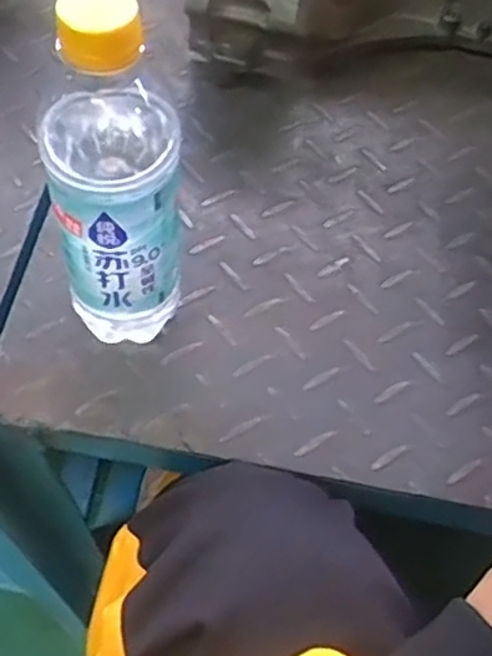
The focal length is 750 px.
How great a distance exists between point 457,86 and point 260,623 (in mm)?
433

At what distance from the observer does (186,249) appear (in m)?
0.459

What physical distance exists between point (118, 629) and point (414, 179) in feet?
1.100

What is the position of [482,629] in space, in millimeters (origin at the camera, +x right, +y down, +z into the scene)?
(82, 103, 271)

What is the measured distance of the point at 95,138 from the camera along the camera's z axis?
0.314 m

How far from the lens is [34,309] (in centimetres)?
43.1

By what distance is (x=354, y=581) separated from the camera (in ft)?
1.105

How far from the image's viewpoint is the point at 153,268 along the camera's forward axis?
1.181 feet

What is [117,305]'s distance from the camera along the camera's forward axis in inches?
14.88

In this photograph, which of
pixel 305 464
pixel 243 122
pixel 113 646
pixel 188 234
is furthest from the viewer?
pixel 243 122

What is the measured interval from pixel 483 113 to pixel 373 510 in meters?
0.309

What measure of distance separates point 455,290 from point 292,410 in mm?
135

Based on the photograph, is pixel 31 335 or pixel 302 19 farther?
pixel 302 19

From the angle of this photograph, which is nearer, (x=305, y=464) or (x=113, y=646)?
(x=113, y=646)

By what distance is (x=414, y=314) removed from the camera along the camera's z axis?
0.452 meters

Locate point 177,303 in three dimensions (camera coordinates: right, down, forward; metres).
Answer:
(-0.040, -0.015, 0.436)

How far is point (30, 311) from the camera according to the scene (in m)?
0.430

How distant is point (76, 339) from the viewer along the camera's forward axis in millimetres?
419

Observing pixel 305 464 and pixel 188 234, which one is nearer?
pixel 305 464

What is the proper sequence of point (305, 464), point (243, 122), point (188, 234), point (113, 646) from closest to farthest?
point (113, 646) < point (305, 464) < point (188, 234) < point (243, 122)

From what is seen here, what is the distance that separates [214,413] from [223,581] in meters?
0.114

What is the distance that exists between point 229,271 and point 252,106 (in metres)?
0.144

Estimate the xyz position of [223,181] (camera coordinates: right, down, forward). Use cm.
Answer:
(-1.5, -9.8, 49.0)
